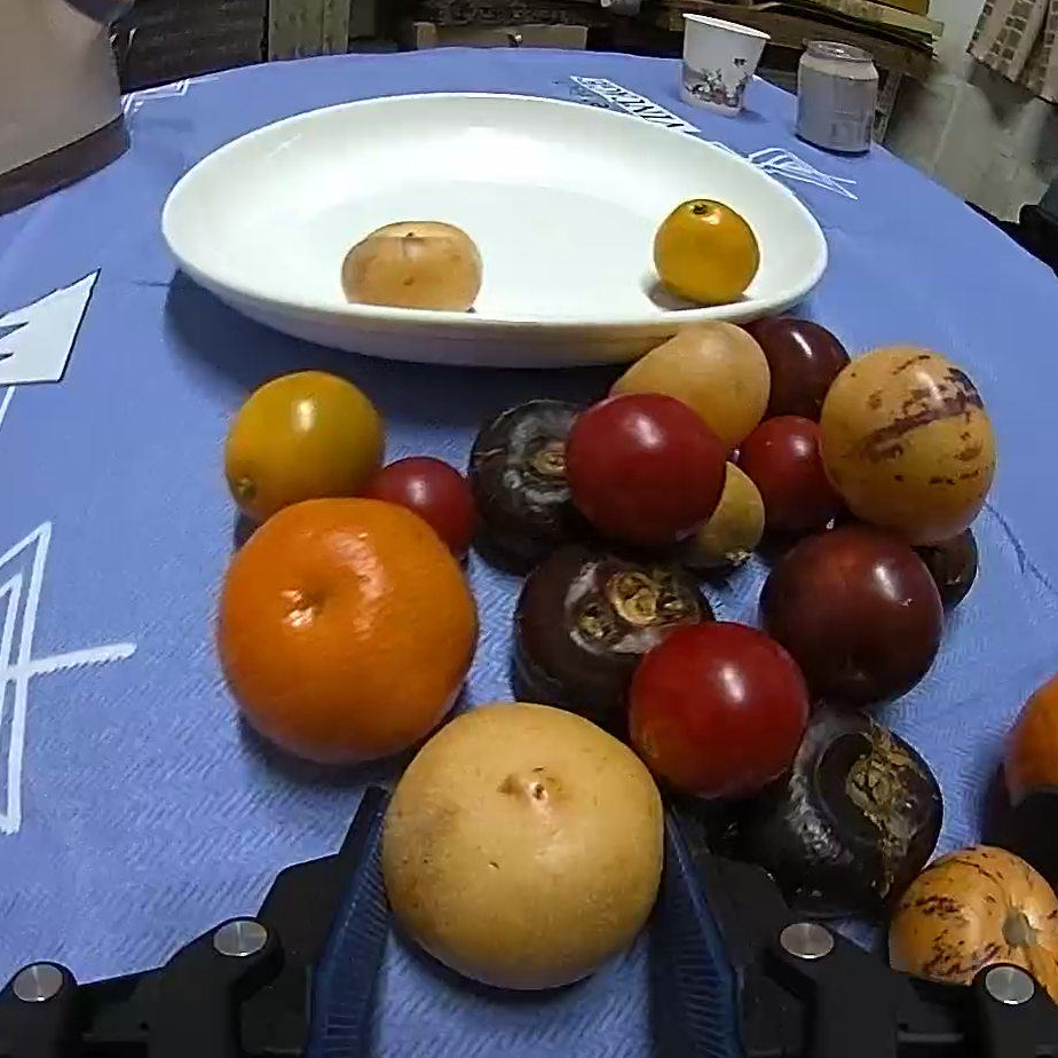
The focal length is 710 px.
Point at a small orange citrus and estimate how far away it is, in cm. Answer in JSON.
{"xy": [348, 620], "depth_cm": 10.8}
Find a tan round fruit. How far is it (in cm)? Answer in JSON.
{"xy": [526, 821], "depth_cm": 9.3}
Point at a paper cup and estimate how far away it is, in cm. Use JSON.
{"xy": [724, 52], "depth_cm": 40.6}
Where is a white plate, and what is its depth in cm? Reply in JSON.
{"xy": [565, 191], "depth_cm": 28.8}
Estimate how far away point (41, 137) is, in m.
0.29
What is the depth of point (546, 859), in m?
0.09
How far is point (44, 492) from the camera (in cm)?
16.8
